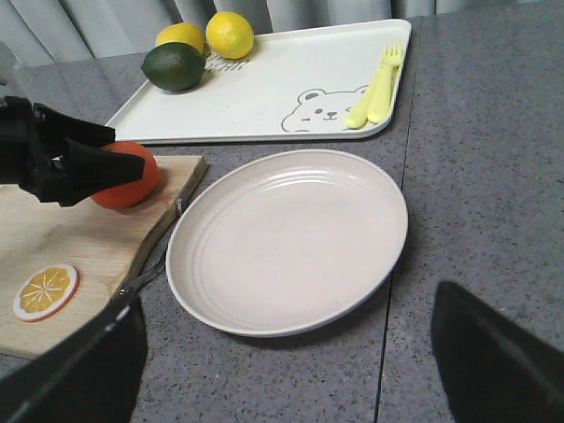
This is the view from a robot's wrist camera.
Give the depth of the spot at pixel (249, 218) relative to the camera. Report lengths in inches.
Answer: Roughly 16.6 in
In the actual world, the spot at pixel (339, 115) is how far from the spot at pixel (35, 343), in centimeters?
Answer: Roughly 35.9 cm
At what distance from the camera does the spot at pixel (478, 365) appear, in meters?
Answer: Roughly 0.091 m
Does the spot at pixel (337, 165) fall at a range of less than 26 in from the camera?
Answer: Yes
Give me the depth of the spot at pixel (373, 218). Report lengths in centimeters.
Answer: Roughly 37.4 cm
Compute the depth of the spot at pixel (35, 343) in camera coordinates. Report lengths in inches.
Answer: Roughly 14.4 in
